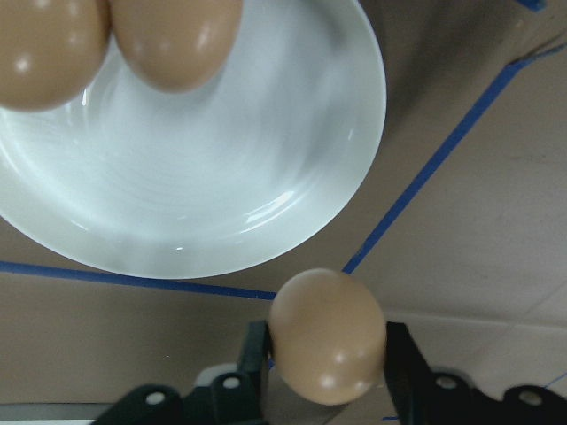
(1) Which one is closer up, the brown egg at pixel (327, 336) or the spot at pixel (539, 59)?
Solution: The brown egg at pixel (327, 336)
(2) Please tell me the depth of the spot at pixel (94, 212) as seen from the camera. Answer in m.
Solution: 0.225 m
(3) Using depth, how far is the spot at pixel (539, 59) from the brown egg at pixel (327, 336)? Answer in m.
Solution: 0.192 m
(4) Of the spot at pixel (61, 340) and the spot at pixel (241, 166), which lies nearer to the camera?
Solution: The spot at pixel (241, 166)
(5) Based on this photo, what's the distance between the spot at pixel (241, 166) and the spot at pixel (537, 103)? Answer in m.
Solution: 0.174 m
